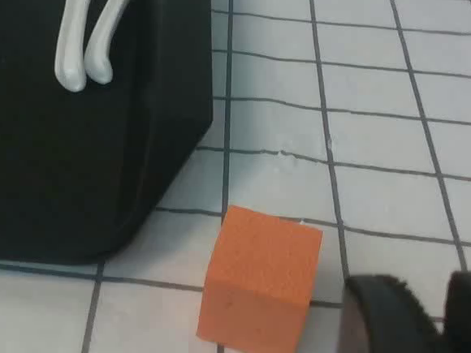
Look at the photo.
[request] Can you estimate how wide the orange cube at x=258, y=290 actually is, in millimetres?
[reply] ~34 millimetres
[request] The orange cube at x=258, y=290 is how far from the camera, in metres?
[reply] ~0.232 metres
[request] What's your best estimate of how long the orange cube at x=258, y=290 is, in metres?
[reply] ~0.048 metres
